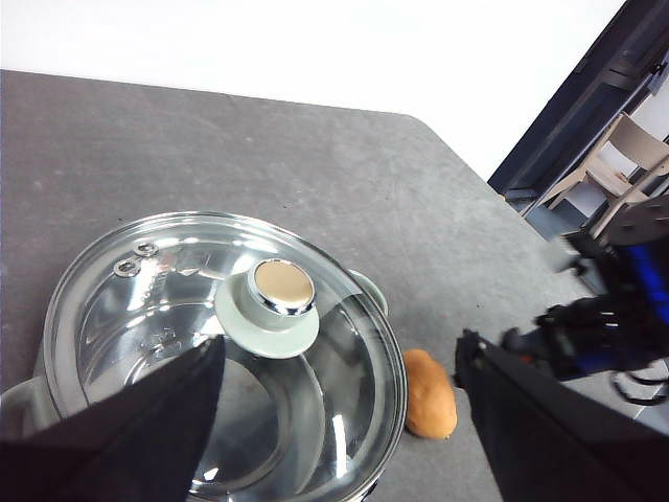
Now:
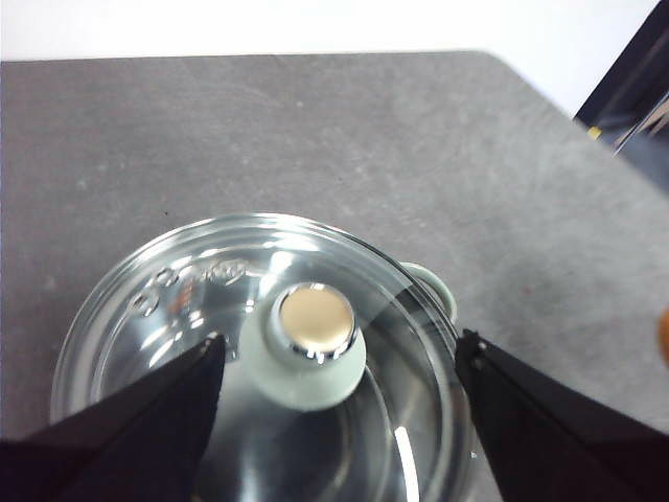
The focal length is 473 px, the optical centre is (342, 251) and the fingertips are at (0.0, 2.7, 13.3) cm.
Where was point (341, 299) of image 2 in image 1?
[304, 274]
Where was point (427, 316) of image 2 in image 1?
[371, 323]
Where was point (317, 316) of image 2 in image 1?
[284, 282]
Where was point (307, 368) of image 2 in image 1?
[270, 326]
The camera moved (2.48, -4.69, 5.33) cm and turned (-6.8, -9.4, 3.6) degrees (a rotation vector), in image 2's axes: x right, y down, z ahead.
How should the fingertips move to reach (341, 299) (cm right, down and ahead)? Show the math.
Match in image 1: (304, 274)
Lens distortion: small
With the camera's turn undone = (304, 274) rotated by (6.8, 9.4, -3.6) degrees = (382, 218)
Parallax in y = 218 − 299 = -81 px
Pixels from centre = 218 − 251 = -33 px
Depth = (focal length × move down − pixels from centre × move ahead) / parallax = (473 × (-4.69) − (-33) × 5.33) / (-81) = (-2218.37 − (-175.89)) / (-81) = -2042.48 / (-81) = 25.2 cm
Right of the camera = (x − centre x) × depth / focal length = (341 − 342) × 25.2 / 473 = -0.1 cm
Down from the camera = (y − centre y) × depth / focal length = (299 − 251) × 25.2 / 473 = 2.6 cm
From the fingertips = (right, down, depth) − fingertips = (-0.1, 2.6, 25.2) − (0.0, 2.7, 13.3) = (-0.1, -0.1, 11.9) cm
Would closing now pinch that exact spot? no
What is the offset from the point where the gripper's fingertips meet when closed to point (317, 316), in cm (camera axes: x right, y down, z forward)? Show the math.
Match in image 1: (284, 282)
Lens distortion: small
With the camera's turn undone = (284, 282) rotated by (6.8, 9.4, -3.6) degrees = (362, 227)
Parallax in y = 227 − 316 = -89 px
Pixels from centre = 227 − 251 = -24 px
Depth = (focal length × move down − pixels from centre × move ahead) / parallax = (473 × (-4.69) − (-24) × 5.33) / (-89) = (-2218.37 − (-127.92)) / (-89) = -2090.45 / (-89) = 23.5 cm
Right of the camera = (x − centre x) × depth / focal length = (317 − 342) × 23.5 / 473 = -1.2 cm
Down from the camera = (y − centre y) × depth / focal length = (316 − 251) × 23.5 / 473 = 3.2 cm
From the fingertips = (right, down, depth) − fingertips = (-1.2, 3.2, 23.5) − (0.0, 2.7, 13.3) = (-1.2, 0.5, 10.2) cm
Would closing now pinch that exact spot? no
